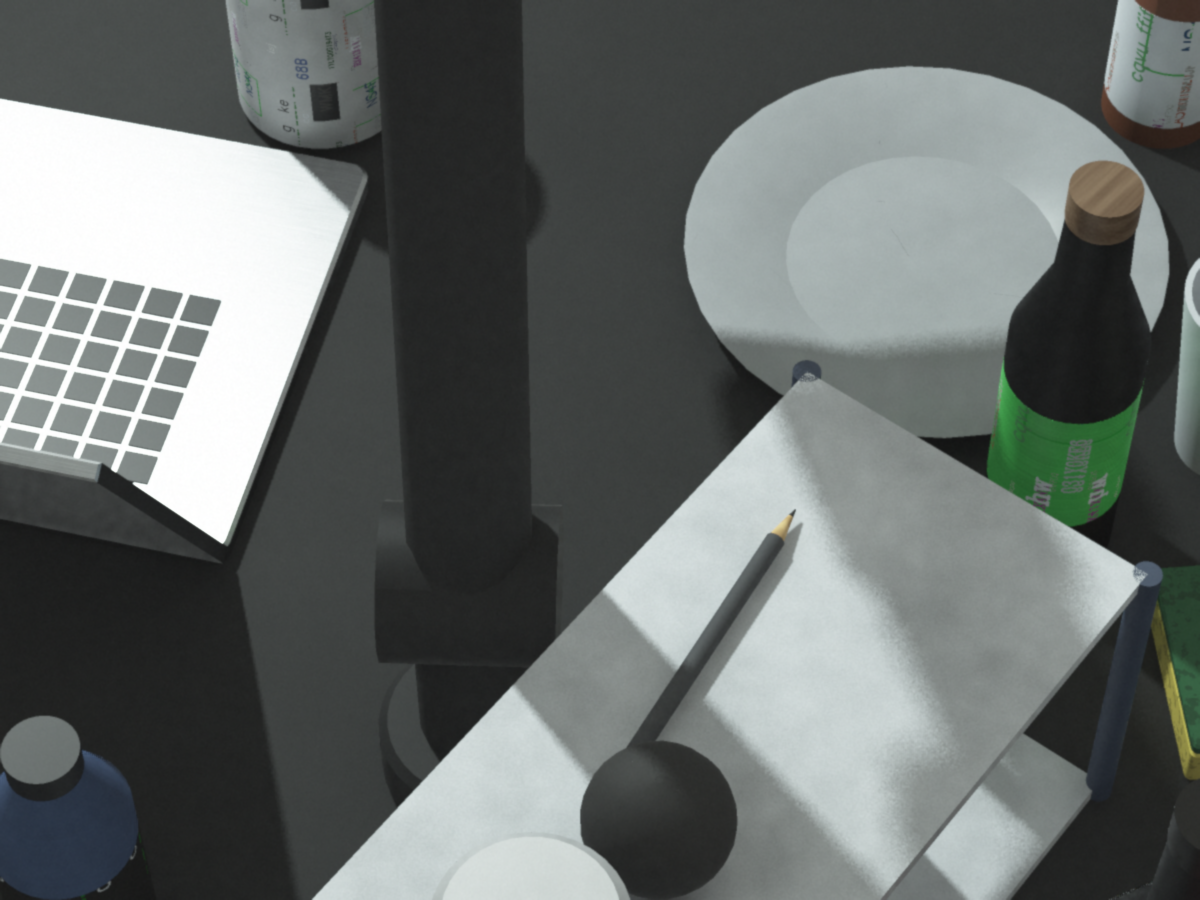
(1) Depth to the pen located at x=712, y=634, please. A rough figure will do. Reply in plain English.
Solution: Maybe 1.2 m.
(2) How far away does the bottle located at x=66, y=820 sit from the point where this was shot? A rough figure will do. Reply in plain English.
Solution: Looks like 1.2 m.
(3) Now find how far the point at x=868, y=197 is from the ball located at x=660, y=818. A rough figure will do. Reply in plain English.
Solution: Roughly 0.5 m in a straight line.
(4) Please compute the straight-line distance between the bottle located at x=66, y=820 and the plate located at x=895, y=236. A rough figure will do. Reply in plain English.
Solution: That's roughly 0.5 m.
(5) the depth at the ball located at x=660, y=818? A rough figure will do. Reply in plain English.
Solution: 1.1 m, roughly.
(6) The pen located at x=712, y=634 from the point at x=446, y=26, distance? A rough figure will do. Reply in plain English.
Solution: I'd say 0.3 m.
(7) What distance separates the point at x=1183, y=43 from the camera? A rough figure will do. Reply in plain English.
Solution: 1.6 m from the camera.
